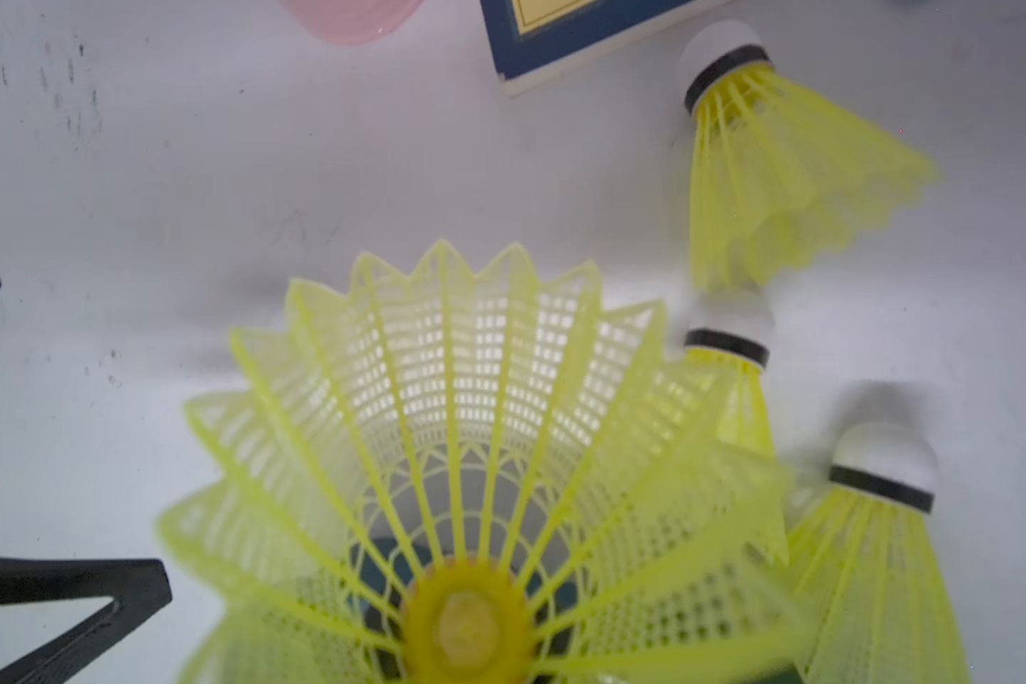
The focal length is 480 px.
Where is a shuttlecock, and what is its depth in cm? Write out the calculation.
Location: (885, 652)
Edge pixels: (807, 606), (944, 583)
Span in pixels = sqrt((944 - 807)^2 + (606 - 583)^2) = 139 px
Physical span ≈ 3.9 cm
Distance = focal length * physical span / span in pixels = 480 * 3.9 / 139 = 13.5 cm
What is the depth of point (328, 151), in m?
0.228
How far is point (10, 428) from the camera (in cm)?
32.9
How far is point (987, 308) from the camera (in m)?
0.154
